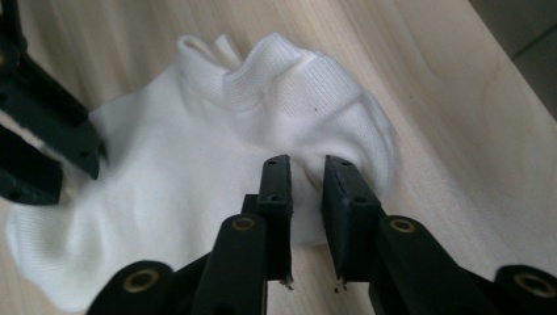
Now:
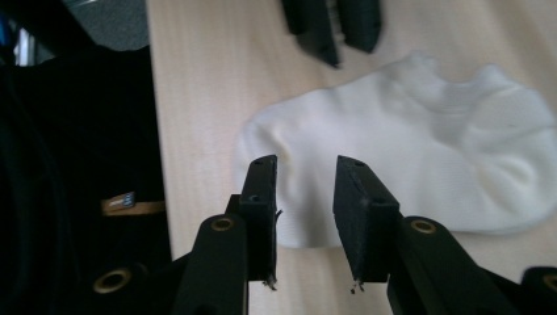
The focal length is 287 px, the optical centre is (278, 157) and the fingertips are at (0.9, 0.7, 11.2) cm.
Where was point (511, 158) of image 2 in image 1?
[331, 145]
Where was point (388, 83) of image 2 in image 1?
[181, 81]
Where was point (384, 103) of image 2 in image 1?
[185, 105]
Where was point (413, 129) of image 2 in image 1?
[219, 133]
